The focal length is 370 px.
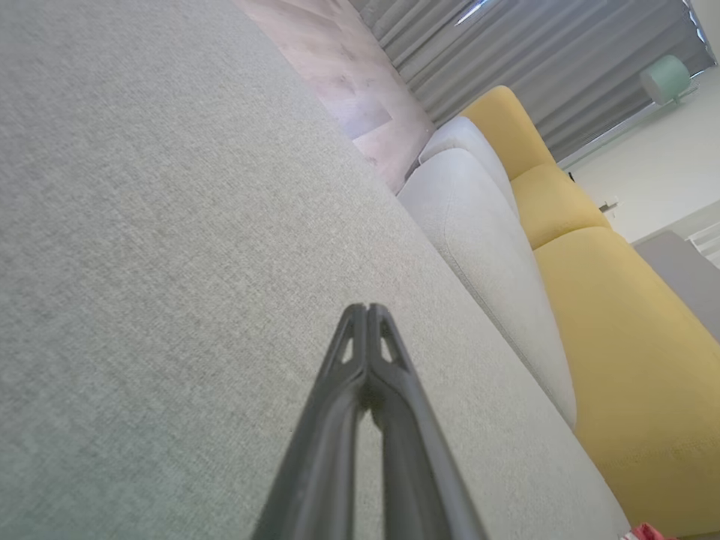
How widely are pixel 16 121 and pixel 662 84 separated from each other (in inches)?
134.71

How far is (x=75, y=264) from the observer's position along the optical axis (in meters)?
0.13

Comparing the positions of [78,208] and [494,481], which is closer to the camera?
[78,208]

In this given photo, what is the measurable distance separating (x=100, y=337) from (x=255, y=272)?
76 millimetres

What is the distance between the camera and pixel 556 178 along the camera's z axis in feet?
7.16

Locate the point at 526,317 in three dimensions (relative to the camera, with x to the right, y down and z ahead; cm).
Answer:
(34.1, 9.8, 73.9)

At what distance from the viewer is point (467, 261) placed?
66.4 cm

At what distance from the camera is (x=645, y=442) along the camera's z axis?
0.70 metres

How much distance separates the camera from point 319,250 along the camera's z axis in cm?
23.5

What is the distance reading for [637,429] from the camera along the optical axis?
0.72m

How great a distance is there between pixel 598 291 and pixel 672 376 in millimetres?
423

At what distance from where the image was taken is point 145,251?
0.15m

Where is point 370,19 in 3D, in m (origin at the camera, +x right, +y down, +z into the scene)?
(0.088, -2.178, 3.231)

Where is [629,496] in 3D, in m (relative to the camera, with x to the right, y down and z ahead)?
(0.563, 0.472, 0.714)

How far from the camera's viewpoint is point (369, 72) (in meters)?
2.39

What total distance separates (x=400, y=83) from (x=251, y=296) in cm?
338.6

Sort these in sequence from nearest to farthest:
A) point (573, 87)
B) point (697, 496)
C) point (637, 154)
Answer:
1. point (697, 496)
2. point (637, 154)
3. point (573, 87)

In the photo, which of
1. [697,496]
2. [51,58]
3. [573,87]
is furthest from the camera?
[573,87]

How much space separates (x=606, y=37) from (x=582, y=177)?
46.91 inches

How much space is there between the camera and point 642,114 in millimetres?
2902

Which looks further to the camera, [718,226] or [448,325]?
[718,226]

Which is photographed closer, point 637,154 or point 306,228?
point 306,228

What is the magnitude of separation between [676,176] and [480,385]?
2.33m
